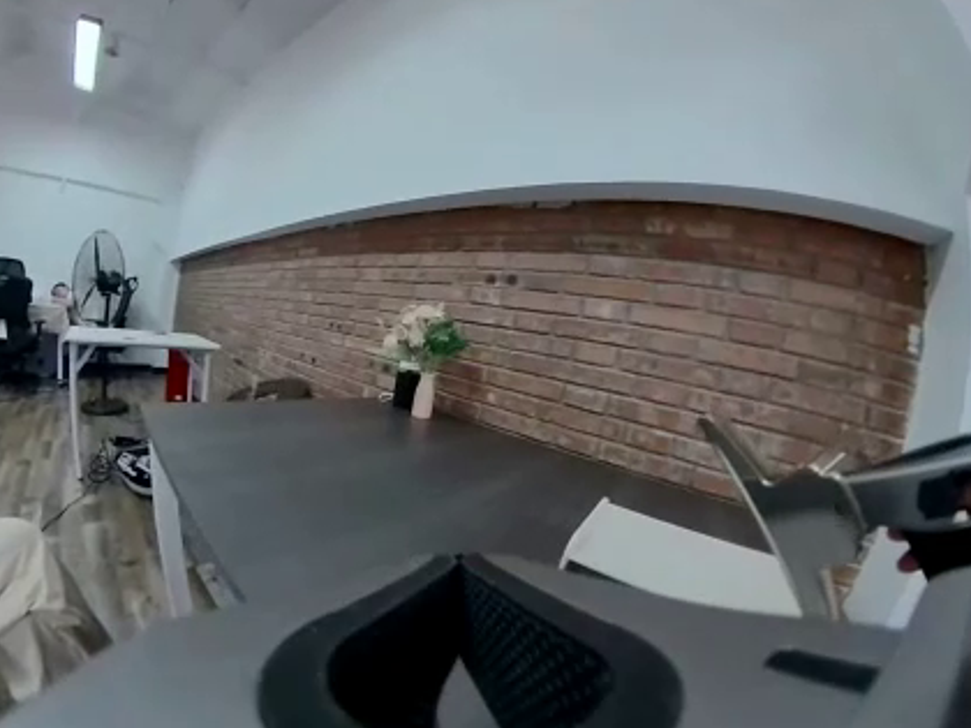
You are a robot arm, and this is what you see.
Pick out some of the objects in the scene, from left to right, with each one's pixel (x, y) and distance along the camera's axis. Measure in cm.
black shoe: [132, 467]; 136.9 cm
red box: [176, 389]; 271.0 cm
black vase: [408, 382]; 105.2 cm
white vase: [421, 405]; 99.9 cm
white flower bouquet: [424, 336]; 92.4 cm
white desk: [625, 546]; 29.8 cm

